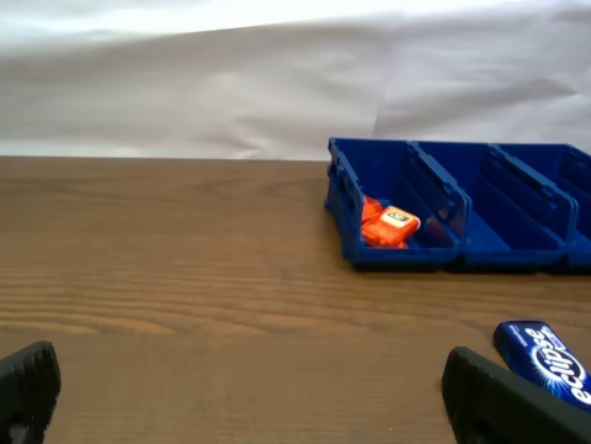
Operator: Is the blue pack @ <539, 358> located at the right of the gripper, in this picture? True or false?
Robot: true
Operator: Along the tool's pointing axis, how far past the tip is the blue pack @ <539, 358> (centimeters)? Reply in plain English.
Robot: The axial distance from the jaws to the blue pack @ <539, 358> is 14.9 centimeters.
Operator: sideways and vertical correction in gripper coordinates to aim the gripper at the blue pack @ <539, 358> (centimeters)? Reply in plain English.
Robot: The in-plane displacement from the gripper axis to the blue pack @ <539, 358> amounts to 20.0 centimeters to the right and 13.5 centimeters down.
